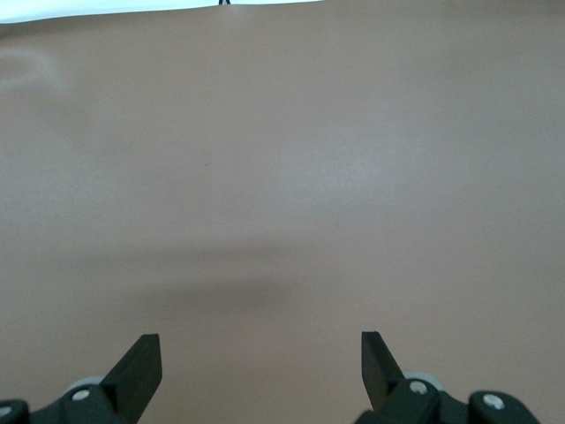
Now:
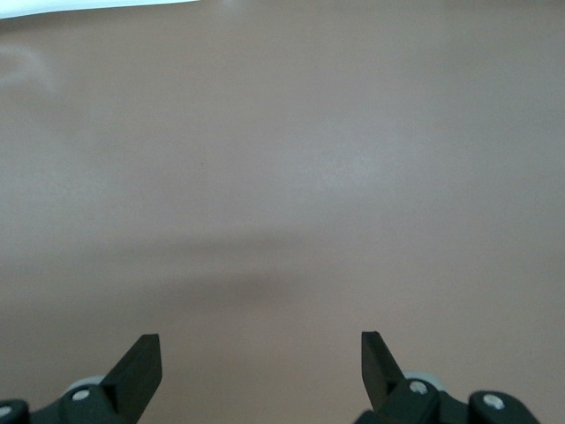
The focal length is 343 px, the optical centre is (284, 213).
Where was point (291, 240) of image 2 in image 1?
[293, 240]
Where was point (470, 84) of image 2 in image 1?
[469, 89]
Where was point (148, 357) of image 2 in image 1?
on the gripper
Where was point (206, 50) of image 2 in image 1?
[211, 54]
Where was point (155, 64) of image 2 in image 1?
[162, 67]
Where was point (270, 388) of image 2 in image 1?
[271, 387]
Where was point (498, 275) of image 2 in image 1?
[497, 276]
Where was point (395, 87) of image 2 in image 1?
[396, 91]
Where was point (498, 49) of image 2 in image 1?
[496, 55]
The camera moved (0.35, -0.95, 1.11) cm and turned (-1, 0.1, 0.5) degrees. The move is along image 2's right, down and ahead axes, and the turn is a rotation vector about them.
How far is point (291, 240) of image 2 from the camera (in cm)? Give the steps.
Match in image 1: (293, 240)
Lens distortion: small
With the camera's turn undone = (293, 240) rotated by (1, -0.1, -0.5) degrees = (293, 234)
Disparity in y = 234 - 240 = -6 px, too small to triangulate
Depth ≈ 61.4 cm
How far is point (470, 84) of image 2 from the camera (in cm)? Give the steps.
Match in image 1: (469, 89)
Lens distortion: small
With the camera's turn undone = (469, 89) rotated by (1, -0.1, -0.5) degrees = (468, 81)
Disparity in y = 81 - 84 = -3 px, too small to triangulate
Depth ≈ 59.4 cm
